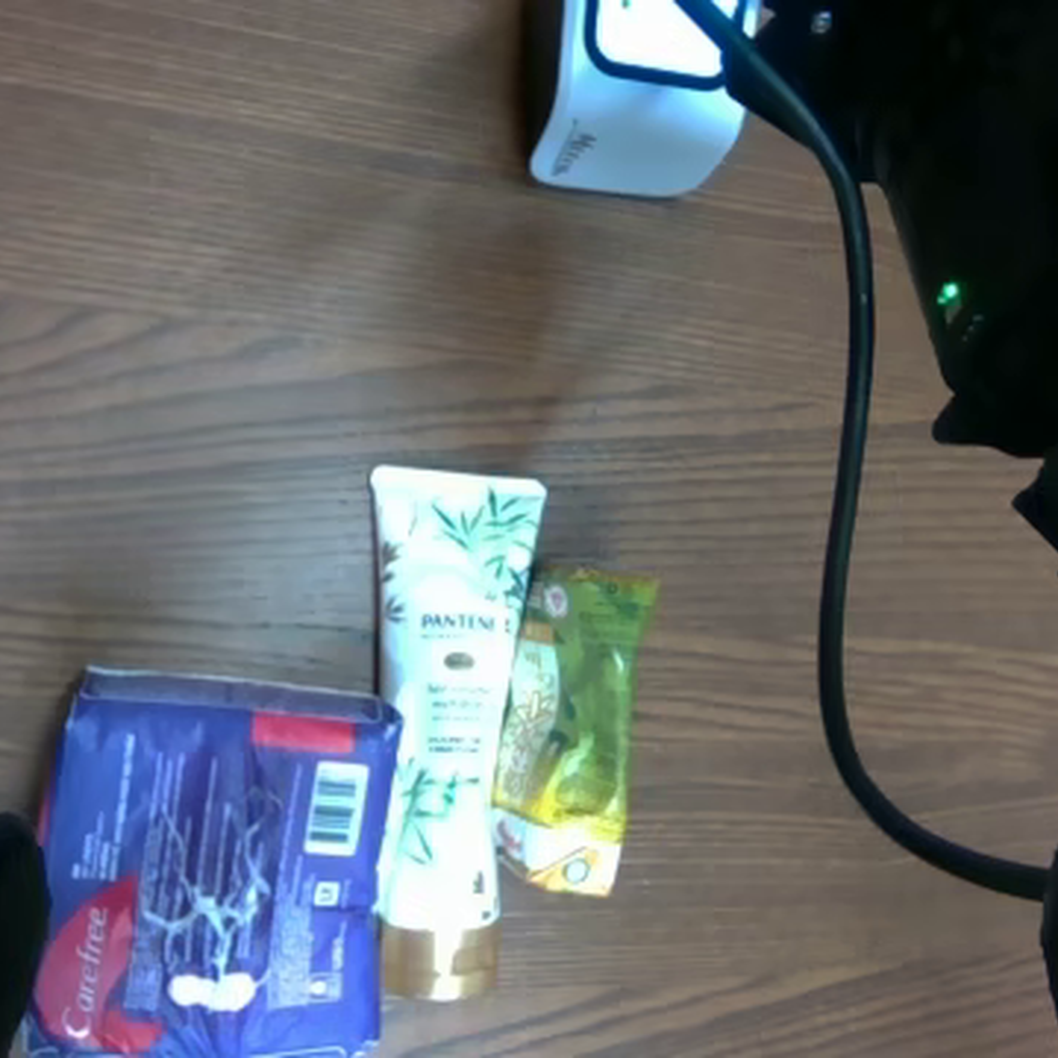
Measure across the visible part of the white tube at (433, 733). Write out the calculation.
Physical size ~ 21.2 cm
Edges: (408, 994), (459, 473)
Apparent size = sqrt((459 - 408)**2 + (994 - 473)**2) = 523 px
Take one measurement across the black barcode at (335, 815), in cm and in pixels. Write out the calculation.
Physical size ~ 3.4 cm
Edges: (329, 854), (344, 761)
Apparent size = sqrt((344 - 329)**2 + (854 - 761)**2) = 94 px
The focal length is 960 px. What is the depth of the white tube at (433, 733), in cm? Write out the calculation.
Depth = focal length * physical size / apparent size = 960 * 21.2 / 523 = 38.9 cm
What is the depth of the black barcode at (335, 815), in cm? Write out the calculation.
Depth = focal length * physical size / apparent size = 960 * 3.4 / 94 = 34.7 cm
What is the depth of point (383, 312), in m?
0.43
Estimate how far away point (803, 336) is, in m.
0.49
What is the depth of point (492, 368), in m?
0.44
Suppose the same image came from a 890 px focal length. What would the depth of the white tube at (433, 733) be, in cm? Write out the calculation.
Depth = focal length * physical size / apparent size = 890 * 21.2 / 523 = 36.1 cm
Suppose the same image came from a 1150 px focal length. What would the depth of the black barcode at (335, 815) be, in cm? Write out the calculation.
Depth = focal length * physical size / apparent size = 1150 * 3.4 / 94 = 41.6 cm
